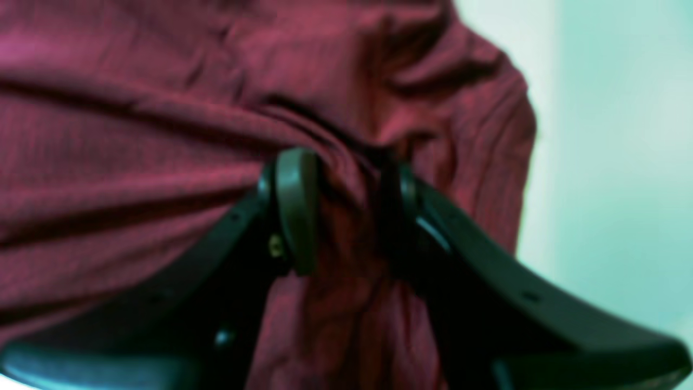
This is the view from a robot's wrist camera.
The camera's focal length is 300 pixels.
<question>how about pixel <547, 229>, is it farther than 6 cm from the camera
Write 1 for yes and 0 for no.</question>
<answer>1</answer>
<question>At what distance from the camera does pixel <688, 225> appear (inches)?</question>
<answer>Roughly 4.3 in.</answer>
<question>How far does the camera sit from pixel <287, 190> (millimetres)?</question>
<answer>Roughly 85 mm.</answer>
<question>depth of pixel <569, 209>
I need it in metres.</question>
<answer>Roughly 0.110 m.</answer>
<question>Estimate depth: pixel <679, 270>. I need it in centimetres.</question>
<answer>Roughly 10.7 cm.</answer>
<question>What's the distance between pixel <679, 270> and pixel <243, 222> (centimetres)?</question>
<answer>Roughly 15.4 cm.</answer>
